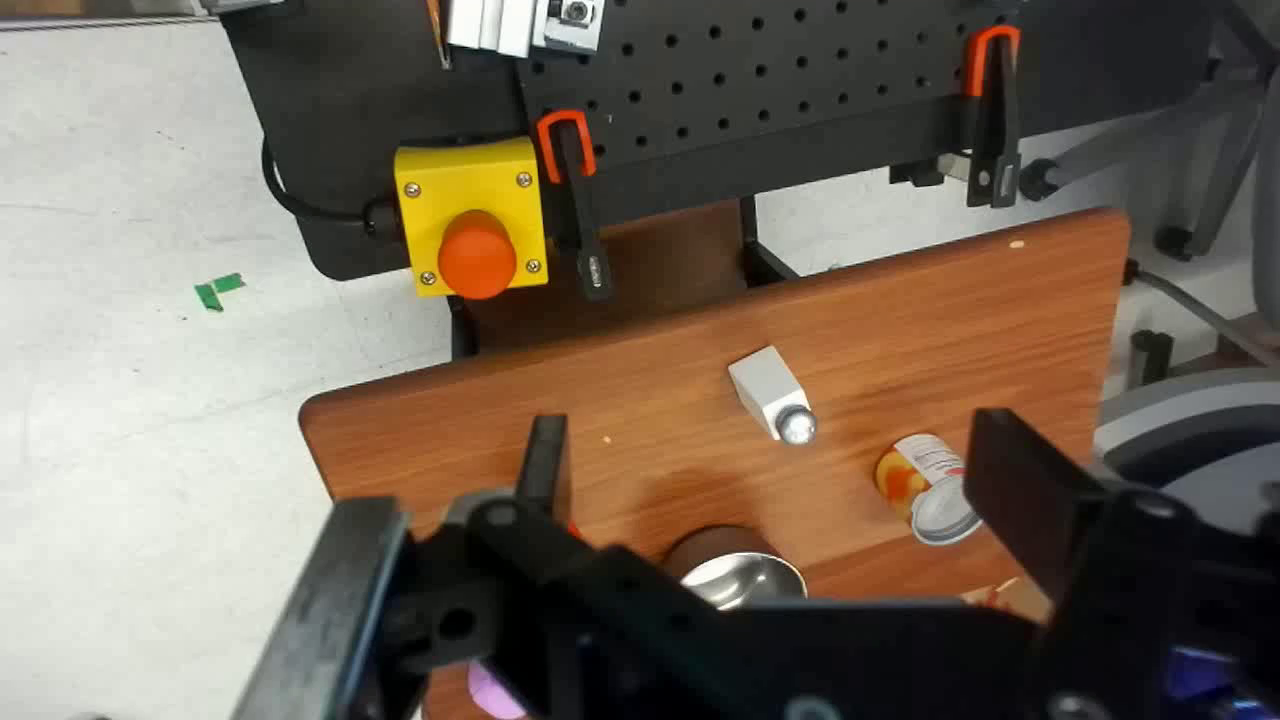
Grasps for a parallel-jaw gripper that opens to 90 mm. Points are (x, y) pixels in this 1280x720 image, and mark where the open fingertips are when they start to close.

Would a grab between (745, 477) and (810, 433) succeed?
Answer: No

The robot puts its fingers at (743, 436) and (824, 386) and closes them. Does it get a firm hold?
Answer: Yes

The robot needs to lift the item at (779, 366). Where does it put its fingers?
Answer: [[744, 425], [814, 382]]

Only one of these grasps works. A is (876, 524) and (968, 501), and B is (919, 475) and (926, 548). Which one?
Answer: A

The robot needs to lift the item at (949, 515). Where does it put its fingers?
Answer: [[873, 509], [956, 488]]

